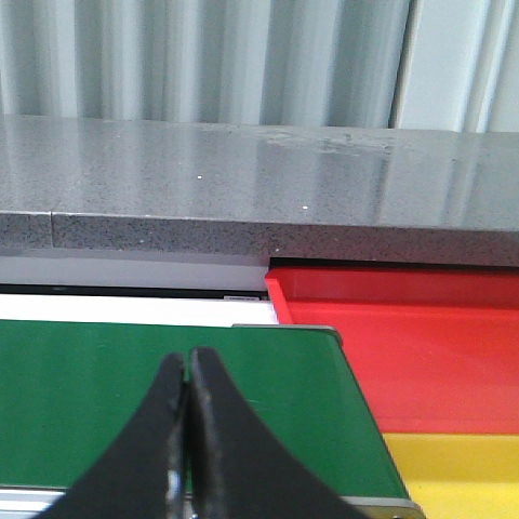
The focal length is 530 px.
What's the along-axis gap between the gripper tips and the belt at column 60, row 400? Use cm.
It's 15.7cm.
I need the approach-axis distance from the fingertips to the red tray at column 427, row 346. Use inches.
It's 13.0in.
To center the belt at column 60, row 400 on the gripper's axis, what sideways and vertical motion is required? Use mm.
Go 76mm to the left and 118mm down.
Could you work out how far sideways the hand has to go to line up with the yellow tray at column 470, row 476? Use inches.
It comes to 7.0in to the right.
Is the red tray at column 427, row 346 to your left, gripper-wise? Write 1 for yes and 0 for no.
0
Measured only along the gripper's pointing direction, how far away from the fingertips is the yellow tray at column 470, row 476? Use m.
The yellow tray at column 470, row 476: 0.172m.
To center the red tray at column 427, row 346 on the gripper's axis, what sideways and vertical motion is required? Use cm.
Shift 21.5cm to the right and 18.6cm down.
